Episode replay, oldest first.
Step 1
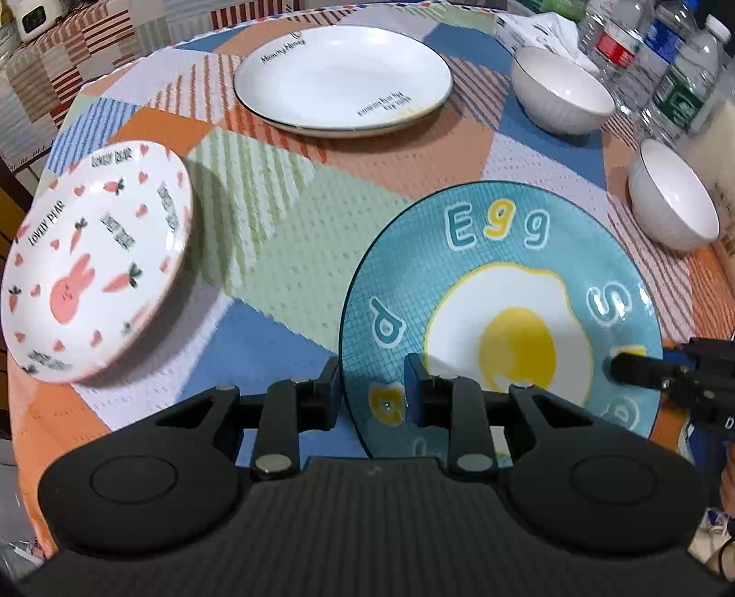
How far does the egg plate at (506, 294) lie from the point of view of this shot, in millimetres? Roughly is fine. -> Its depth is about 188 millimetres.
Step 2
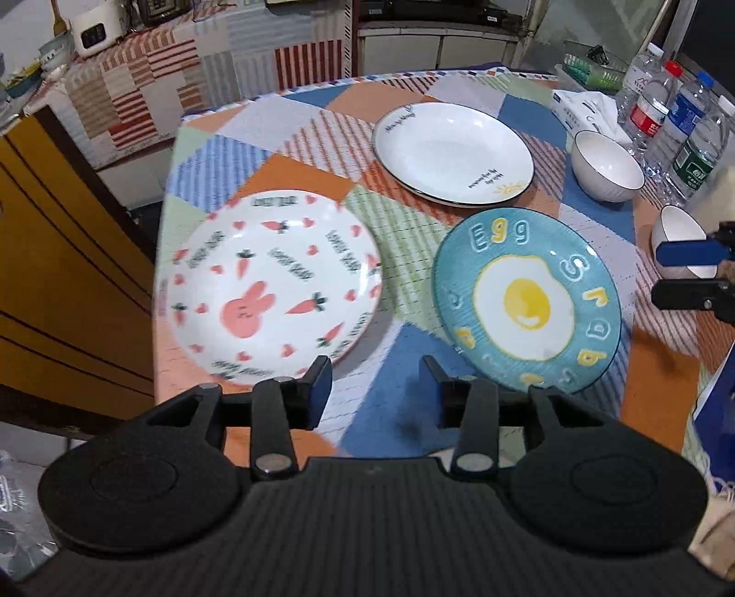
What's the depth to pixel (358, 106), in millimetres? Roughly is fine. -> It's 470 millimetres away.
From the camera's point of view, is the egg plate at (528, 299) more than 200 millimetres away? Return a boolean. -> True
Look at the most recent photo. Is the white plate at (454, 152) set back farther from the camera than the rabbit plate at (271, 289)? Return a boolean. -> True
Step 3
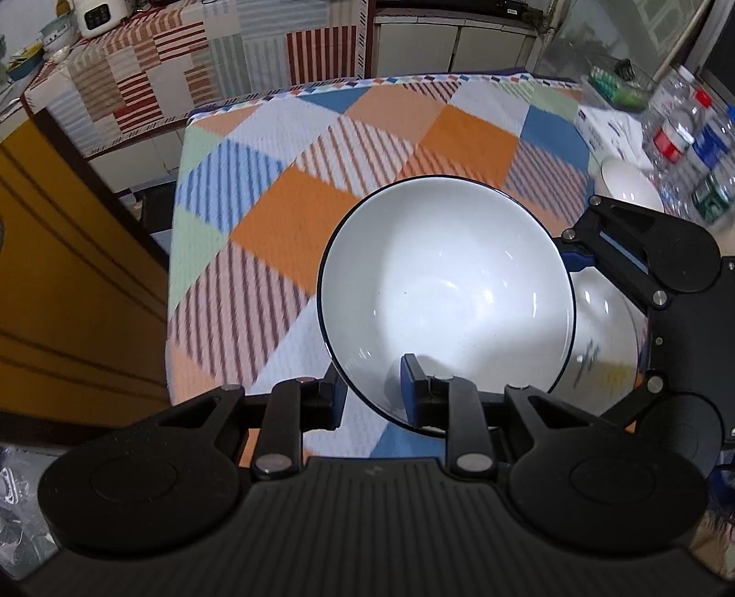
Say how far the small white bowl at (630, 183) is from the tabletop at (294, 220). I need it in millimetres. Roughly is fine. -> Approximately 461 millimetres.
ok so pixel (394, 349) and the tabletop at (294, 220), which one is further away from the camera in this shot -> Looks like the tabletop at (294, 220).
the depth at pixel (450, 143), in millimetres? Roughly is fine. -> Close to 431 millimetres.
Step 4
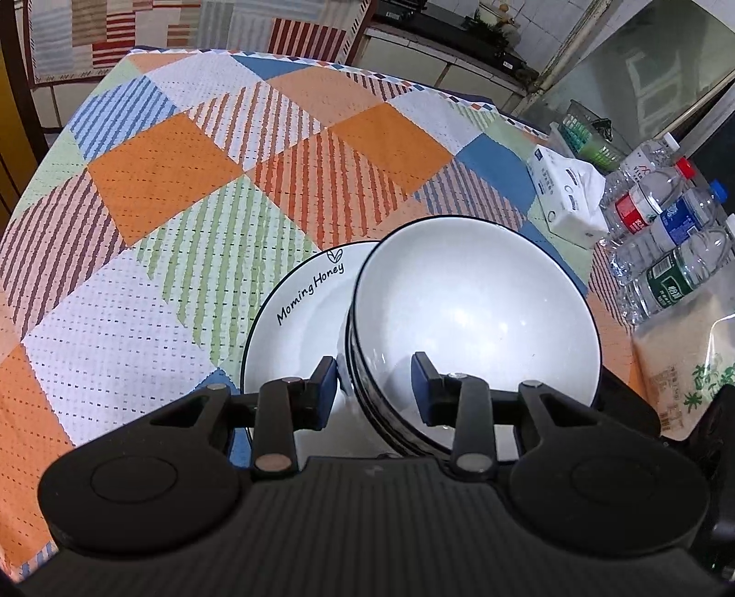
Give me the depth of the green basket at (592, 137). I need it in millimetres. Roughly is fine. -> Depth: 422 millimetres.
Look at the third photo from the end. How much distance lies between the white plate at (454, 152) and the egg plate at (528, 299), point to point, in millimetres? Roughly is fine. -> ~215 millimetres
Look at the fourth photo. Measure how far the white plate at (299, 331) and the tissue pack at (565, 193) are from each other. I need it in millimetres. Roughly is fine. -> roughly 377 millimetres
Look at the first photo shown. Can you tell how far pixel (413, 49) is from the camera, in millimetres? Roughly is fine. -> Pixel (413, 49) sits about 297 millimetres away.
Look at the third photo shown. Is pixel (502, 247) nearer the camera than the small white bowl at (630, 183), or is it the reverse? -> Pixel (502, 247) sits closer.
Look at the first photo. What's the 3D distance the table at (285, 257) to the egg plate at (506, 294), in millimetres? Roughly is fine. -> It's about 138 millimetres.
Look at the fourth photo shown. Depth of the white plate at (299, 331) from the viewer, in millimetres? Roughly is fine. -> Approximately 195 millimetres.
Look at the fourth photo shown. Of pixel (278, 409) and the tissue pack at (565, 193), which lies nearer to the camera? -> Pixel (278, 409) sits closer.
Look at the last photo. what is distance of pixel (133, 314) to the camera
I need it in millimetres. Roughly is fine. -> The camera is 197 millimetres from pixel (133, 314).
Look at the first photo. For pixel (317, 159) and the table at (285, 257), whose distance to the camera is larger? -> Pixel (317, 159) is deeper.
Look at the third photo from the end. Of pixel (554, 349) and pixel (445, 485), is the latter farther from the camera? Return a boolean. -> False
